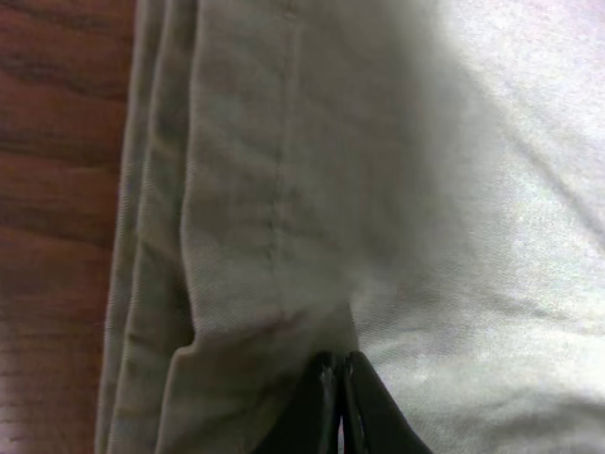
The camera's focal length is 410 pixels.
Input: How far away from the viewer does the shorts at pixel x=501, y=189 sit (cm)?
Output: 11.0 centimeters
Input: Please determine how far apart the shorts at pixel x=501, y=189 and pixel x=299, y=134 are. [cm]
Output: 5.9 centimeters
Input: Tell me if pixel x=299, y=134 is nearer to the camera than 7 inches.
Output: yep
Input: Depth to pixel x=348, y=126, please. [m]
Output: 0.100 meters
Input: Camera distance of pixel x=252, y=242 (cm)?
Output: 9.8 centimeters
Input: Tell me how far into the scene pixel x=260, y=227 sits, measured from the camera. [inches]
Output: 3.8 inches
